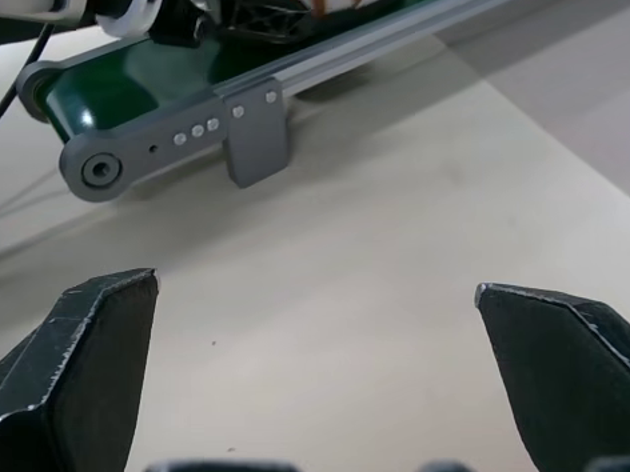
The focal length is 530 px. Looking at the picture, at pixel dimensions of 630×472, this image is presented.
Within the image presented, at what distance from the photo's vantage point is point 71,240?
32.3 centimetres

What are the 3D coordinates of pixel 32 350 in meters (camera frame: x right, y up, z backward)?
(-0.035, -0.014, -0.062)

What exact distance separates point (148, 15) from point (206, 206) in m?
0.12

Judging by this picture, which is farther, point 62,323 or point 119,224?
point 119,224

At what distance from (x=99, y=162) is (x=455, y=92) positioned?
0.28 m

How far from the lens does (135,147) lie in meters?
0.28

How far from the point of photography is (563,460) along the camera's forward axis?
7.6cm

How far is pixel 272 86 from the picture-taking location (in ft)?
1.05

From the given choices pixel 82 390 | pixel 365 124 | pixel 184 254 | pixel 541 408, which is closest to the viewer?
pixel 82 390

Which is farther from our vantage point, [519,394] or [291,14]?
[291,14]

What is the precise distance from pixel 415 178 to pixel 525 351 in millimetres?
272

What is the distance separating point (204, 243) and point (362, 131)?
14.9cm

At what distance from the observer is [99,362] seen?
6.7 centimetres

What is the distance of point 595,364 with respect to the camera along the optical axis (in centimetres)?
7.1

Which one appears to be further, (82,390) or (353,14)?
(353,14)

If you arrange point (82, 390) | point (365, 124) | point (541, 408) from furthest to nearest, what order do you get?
point (365, 124), point (541, 408), point (82, 390)

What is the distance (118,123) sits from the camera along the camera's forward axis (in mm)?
286

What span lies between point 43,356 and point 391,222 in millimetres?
277

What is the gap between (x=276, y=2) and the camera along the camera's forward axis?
306 millimetres

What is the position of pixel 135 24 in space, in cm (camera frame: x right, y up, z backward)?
(-9.3, 10.9, -27.2)

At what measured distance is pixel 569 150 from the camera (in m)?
0.37

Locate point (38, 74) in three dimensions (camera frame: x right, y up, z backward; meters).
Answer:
(-0.173, 0.102, -0.323)

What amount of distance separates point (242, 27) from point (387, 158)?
12.9 centimetres
